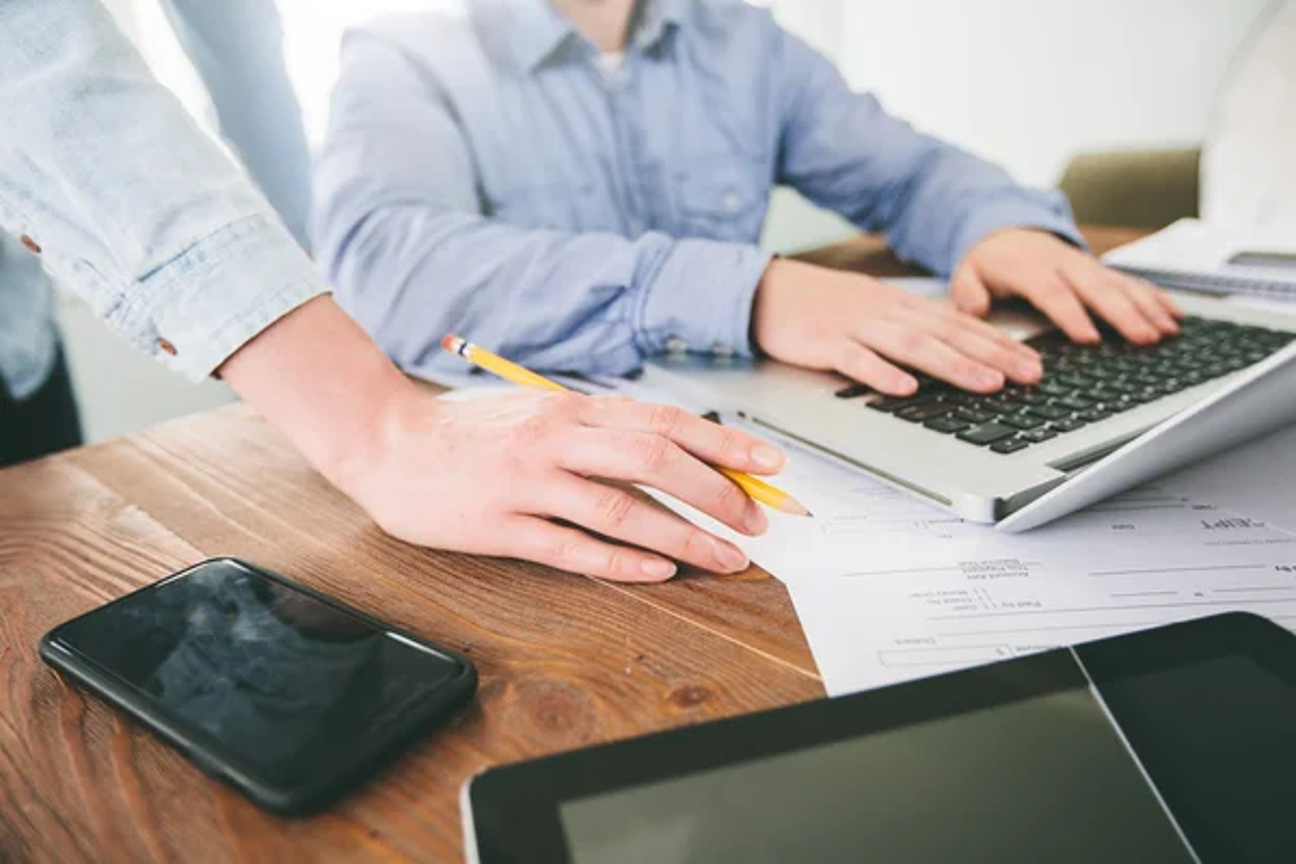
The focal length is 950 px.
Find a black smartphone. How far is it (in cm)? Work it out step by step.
Pixel: (262, 679)
Endpoints: (46, 636), (443, 718)
Size in the image = √((443 − 46)² + (718 − 636)²) = 405 px
Physical size ≈ 12.7 cm
Depth = focal length × physical size / size in the image = 950 × 12.7 / 405 = 29.8 cm
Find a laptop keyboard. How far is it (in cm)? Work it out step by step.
Pixel: (1083, 383)
Endpoints: (837, 396), (1294, 335)
Size in the image = √((1294 − 837)² + (396 − 335)²) = 461 px
Physical size ≈ 22.8 cm
Depth = focal length × physical size / size in the image = 950 × 22.8 / 461 = 47.0 cm
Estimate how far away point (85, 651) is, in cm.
31.8
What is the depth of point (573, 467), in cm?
38.3
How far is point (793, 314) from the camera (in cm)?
53.9
